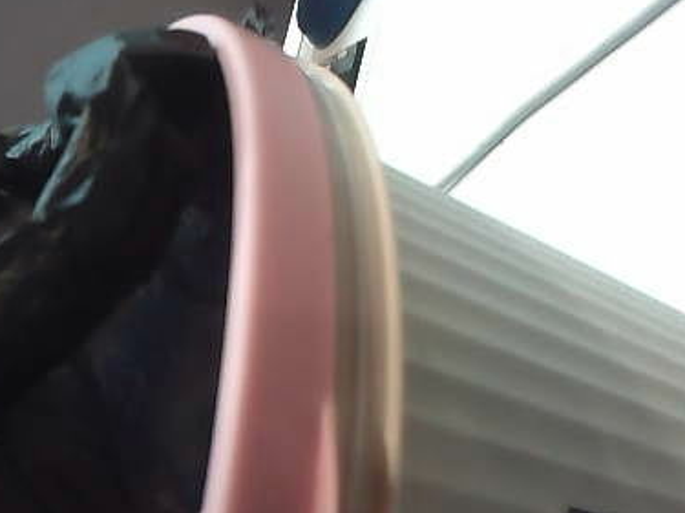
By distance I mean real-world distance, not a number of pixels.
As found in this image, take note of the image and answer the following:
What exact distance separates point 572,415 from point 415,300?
1.64 inches

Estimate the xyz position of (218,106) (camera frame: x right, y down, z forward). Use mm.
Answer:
(-23, -28, 151)

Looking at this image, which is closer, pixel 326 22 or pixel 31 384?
pixel 31 384

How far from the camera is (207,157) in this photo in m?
0.140

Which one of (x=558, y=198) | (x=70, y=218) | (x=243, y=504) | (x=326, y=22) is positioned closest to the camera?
(x=243, y=504)

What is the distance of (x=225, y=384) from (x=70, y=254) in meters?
0.033

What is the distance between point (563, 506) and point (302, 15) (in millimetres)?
732

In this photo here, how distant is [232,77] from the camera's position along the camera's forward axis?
14.6 centimetres

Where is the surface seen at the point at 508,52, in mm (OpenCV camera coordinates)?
(110, -136, 560)

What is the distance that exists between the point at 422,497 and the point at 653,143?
34.7 cm

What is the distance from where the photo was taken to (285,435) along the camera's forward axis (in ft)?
0.344

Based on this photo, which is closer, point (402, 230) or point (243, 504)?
point (243, 504)

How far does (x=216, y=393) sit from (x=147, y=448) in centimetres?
1.4

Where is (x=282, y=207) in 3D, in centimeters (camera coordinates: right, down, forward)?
(-0.9, -0.7, 12.1)

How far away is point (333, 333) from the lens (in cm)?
11.4

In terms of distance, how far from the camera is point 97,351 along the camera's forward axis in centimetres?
13.0

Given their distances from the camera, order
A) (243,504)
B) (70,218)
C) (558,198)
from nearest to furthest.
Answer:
(243,504) → (70,218) → (558,198)

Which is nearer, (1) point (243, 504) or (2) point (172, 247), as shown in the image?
(1) point (243, 504)

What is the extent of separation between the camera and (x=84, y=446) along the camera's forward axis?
0.129 m

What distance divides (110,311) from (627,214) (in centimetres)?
35.3

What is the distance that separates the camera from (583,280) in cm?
21.5

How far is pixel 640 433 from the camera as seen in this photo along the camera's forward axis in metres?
0.177

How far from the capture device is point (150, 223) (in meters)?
0.127
